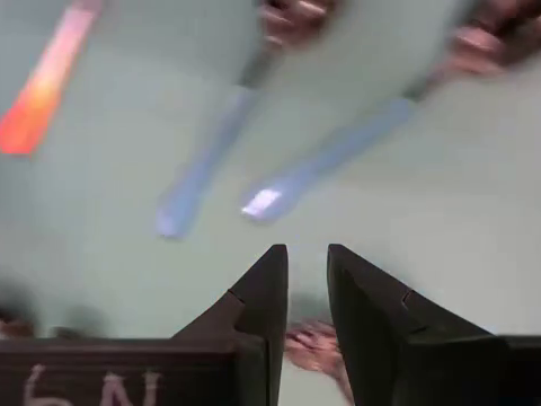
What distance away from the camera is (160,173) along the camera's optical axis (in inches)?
8.01

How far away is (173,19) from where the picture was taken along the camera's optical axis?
0.17 m

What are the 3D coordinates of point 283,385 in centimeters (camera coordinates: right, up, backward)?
(0.9, -11.7, -23.6)

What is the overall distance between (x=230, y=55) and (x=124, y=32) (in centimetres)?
5.6

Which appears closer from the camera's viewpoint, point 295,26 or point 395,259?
point 295,26

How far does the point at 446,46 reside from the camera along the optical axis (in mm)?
151

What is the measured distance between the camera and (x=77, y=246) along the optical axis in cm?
23.5

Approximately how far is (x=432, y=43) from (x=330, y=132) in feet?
0.19

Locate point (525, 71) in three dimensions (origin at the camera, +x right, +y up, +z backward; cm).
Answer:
(10.6, 5.4, -14.7)

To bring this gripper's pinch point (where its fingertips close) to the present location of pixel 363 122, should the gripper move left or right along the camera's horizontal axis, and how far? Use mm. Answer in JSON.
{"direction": "right", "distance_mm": 30}

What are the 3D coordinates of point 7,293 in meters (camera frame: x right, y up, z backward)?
(-0.187, -0.065, -0.264)

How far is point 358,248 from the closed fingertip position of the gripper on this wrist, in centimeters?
9.0

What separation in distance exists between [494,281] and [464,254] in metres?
0.02

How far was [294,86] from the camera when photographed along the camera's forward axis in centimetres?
17.1

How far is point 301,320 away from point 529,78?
6.53 inches

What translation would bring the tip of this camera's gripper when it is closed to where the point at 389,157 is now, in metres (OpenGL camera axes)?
(0.043, 0.039, -0.063)

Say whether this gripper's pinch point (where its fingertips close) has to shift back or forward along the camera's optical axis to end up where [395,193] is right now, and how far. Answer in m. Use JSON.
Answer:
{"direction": "forward", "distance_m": 0.068}

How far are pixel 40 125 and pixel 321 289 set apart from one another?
18.5 cm

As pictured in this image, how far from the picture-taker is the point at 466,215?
173 millimetres

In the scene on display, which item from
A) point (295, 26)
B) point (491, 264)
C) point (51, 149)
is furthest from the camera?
point (51, 149)

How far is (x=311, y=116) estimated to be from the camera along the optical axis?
0.571 ft

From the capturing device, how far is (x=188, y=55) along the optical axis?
0.18m

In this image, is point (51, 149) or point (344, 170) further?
point (51, 149)

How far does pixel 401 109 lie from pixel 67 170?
18.8 cm

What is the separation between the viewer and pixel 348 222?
188mm

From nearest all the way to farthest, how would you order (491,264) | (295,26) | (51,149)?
(295,26)
(491,264)
(51,149)
